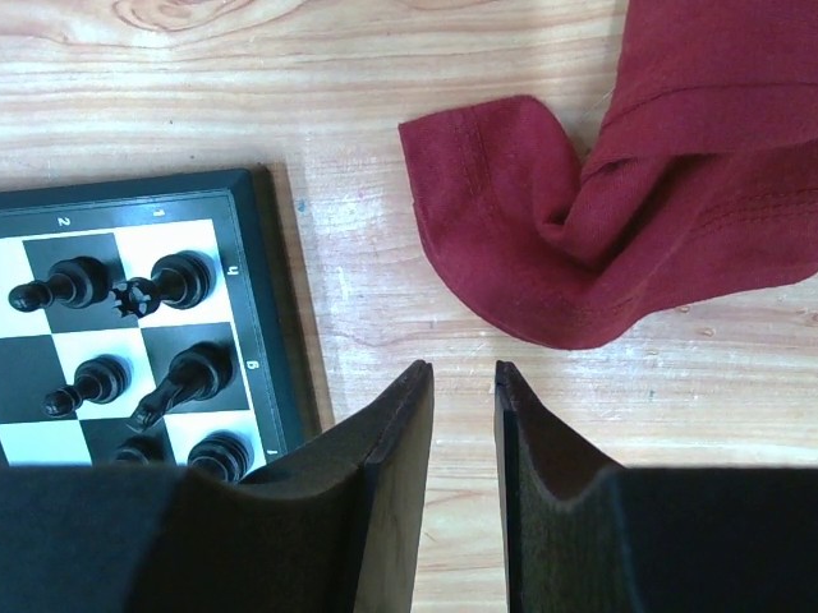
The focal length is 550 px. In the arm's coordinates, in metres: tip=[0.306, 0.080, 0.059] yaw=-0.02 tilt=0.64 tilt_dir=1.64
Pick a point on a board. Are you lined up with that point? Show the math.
Board: at (261, 294)
Spot straight below the gripper: (475, 333)
Error right in the image ≈ -0.066 m
Error up in the image ≈ 0.017 m
Image right, in the arm's axes = (cos(yaw), sin(yaw)) = (cos(-0.02), sin(-0.02)) = (1.000, -0.020)
Image up, in the arm's axes = (-sin(yaw), cos(yaw)) = (0.020, 1.000)
Move = error right × image right + error up × image up = -0.066 × (1.000, -0.020) + 0.017 × (0.020, 1.000) = (-0.066, 0.018) m
Target = tip + move = (0.306, 0.080) + (-0.066, 0.018) = (0.240, 0.098) m
Length of the move = √((-0.066)² + 0.018²) = 0.068 m
Lined up (within 0.02 m)? 0.068 ≥ 0.02, so no
